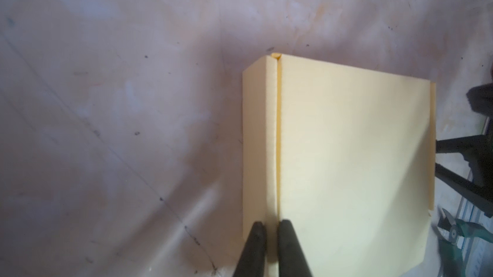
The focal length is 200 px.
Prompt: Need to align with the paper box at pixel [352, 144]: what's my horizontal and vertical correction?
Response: right: 4.8 cm, then up: 2.2 cm

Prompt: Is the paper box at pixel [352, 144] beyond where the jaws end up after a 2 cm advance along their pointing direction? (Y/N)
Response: Y

